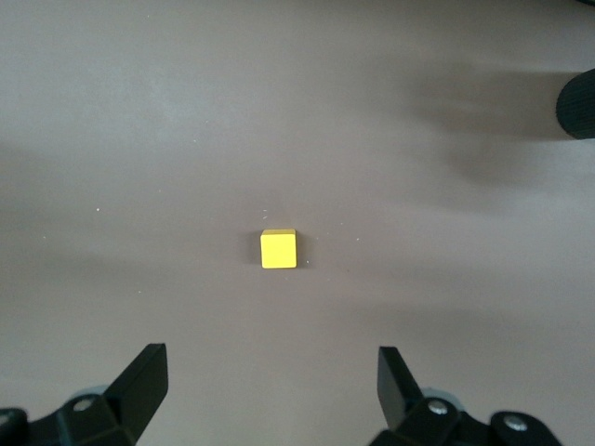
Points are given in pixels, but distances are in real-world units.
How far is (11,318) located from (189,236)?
341 mm

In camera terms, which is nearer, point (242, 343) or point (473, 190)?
point (473, 190)

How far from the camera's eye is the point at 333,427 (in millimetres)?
616

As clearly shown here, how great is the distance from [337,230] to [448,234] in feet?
0.565

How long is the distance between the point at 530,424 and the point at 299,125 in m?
0.492

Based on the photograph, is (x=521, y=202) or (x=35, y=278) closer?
(x=521, y=202)

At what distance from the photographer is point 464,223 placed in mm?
555

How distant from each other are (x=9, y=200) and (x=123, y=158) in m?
0.201

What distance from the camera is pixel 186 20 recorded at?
0.520m

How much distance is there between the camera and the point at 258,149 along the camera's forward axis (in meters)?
0.546

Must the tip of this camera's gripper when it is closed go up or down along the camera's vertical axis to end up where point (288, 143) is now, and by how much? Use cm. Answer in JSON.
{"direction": "up", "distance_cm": 18.2}

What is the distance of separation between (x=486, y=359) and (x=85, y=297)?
0.671 metres

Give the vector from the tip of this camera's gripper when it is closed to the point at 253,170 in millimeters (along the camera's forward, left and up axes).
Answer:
(387, 60, 142)

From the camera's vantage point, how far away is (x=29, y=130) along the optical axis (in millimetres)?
550

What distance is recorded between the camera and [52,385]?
2.028 ft

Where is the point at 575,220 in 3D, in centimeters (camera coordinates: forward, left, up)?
(54.9, -42.6, 0.6)

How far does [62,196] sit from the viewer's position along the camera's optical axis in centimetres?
56.5

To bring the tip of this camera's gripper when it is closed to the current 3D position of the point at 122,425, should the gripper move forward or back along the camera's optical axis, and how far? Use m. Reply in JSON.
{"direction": "back", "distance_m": 0.048}

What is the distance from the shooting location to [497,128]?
0.531 m

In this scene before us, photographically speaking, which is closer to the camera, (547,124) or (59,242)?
(547,124)

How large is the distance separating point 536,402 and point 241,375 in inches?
19.64

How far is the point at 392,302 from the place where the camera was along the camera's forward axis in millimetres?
578

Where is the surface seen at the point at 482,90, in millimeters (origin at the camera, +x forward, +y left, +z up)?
(523, -267, 197)

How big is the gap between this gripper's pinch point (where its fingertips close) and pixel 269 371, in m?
0.479

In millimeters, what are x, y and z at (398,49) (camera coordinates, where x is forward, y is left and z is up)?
(518, -143, 253)
